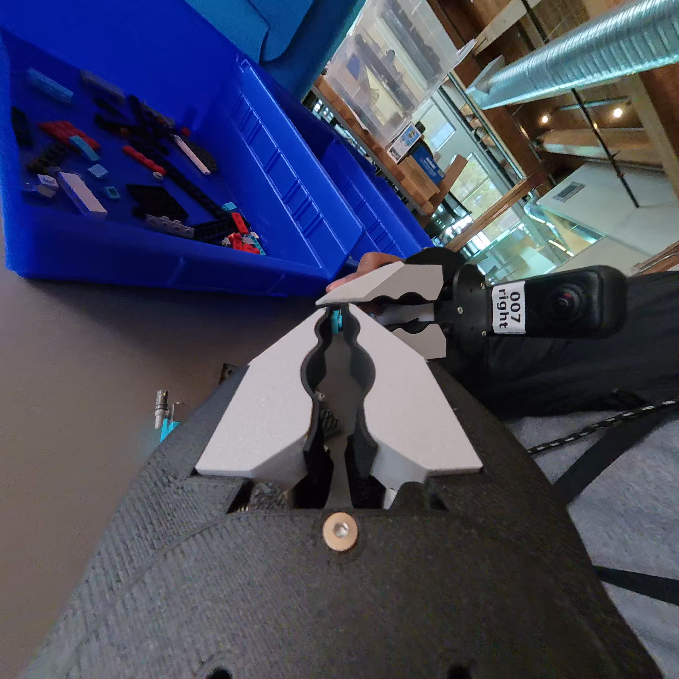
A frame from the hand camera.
Operator: Seen from the camera, which is farther off, pixel (344, 239) or pixel (588, 159)?
Robot: pixel (588, 159)
Operator: I need to know if pixel (611, 149) is closer than 2000 mm to the camera.
Robot: no
Operator: In this picture, how far from the camera is pixel (537, 363)?
Robot: approx. 353 mm
Operator: Going by depth from the camera, is pixel (402, 519) the nearer one relative to pixel (425, 332)?
Robot: yes
Operator: the depth at pixel (95, 166)?
Robot: approx. 206 mm
